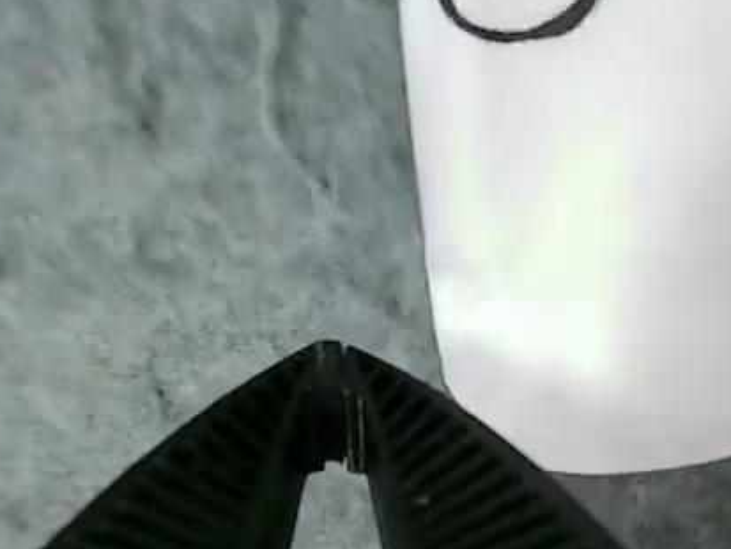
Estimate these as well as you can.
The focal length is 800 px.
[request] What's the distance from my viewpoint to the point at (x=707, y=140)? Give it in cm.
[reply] ~15.0 centimeters
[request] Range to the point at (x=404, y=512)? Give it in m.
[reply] ~0.093 meters
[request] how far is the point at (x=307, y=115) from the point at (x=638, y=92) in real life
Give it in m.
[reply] ~0.061 meters
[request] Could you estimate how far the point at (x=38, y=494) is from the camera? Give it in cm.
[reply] ~18.4 centimeters
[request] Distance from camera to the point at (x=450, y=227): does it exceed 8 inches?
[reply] no
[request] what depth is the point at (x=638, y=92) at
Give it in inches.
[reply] ~5.8 inches
